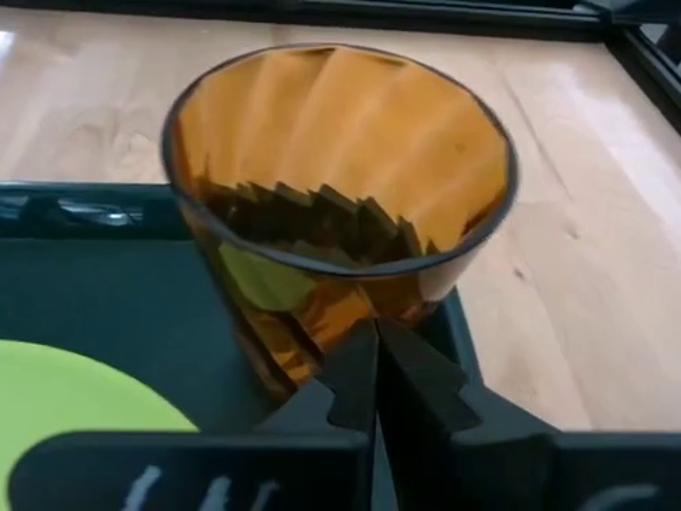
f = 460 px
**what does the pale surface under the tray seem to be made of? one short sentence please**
it looks like it's made of light-colored wood.

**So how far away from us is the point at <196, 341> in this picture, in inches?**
7.7 in

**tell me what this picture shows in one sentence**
a black gripper is in front of a see-through amber cup on a dark green tray, with part of a lime green round item at the left and a light wooden surface behind.

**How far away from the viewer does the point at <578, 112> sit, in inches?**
13.3 in

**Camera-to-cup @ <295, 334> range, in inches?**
4.6 in

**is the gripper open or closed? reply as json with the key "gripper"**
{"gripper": "closed"}

